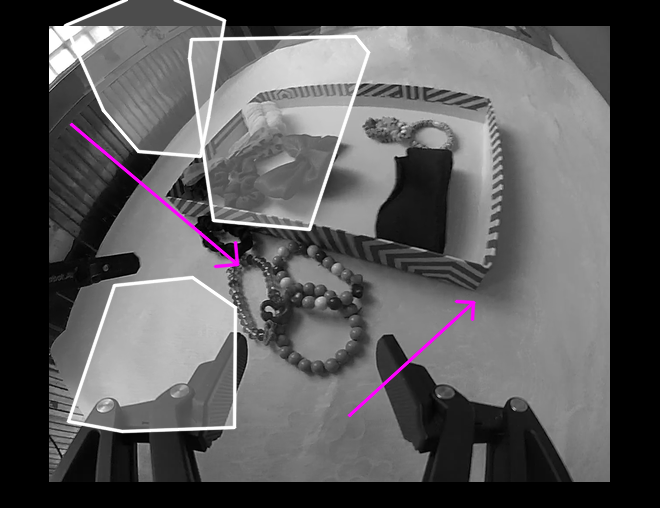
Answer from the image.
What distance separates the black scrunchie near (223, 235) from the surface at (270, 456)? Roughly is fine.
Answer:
21cm
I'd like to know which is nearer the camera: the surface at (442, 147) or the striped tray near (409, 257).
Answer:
The striped tray near (409, 257)
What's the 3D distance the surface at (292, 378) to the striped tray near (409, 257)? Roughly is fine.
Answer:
12cm
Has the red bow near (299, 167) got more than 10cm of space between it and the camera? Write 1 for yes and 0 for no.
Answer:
1
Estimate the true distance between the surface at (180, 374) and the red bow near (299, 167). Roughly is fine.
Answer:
22cm
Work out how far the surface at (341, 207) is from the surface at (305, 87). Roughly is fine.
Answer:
22cm
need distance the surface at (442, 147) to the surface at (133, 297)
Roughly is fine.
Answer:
39cm
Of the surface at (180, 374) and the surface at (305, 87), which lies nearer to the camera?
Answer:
The surface at (180, 374)
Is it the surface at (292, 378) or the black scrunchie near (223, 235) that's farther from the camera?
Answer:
The black scrunchie near (223, 235)
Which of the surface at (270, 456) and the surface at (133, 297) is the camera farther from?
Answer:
The surface at (133, 297)
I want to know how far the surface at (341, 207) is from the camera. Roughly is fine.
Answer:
24cm
